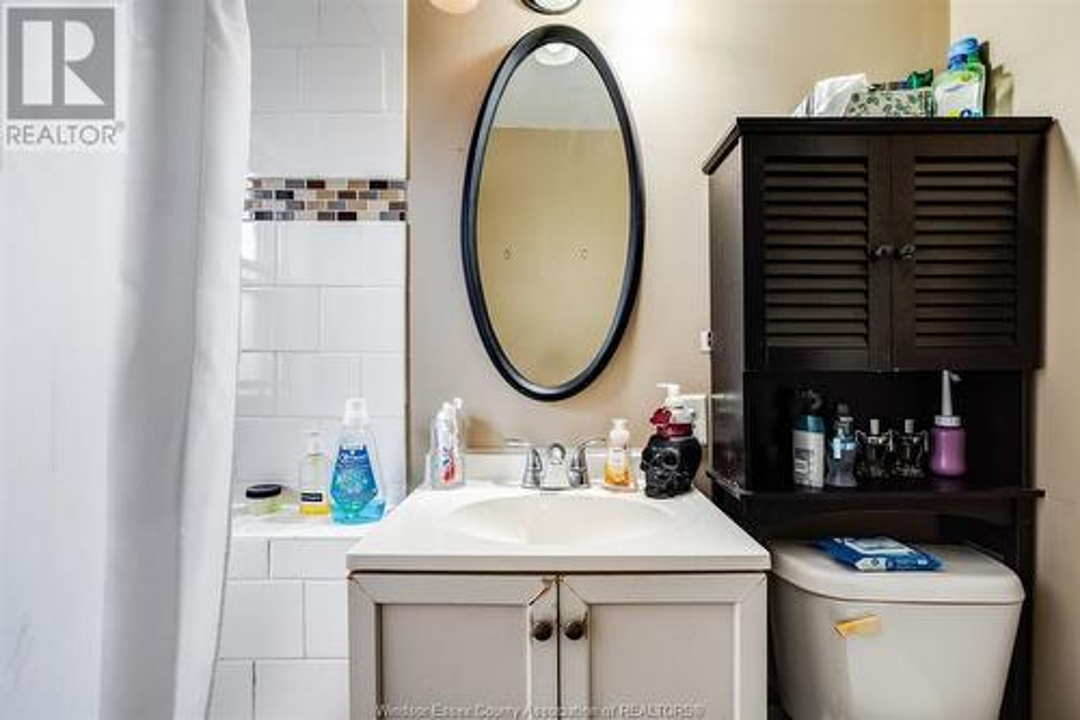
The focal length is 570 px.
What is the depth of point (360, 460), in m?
1.291
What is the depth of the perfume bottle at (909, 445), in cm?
125.5
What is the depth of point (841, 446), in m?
1.186
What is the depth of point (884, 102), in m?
1.181
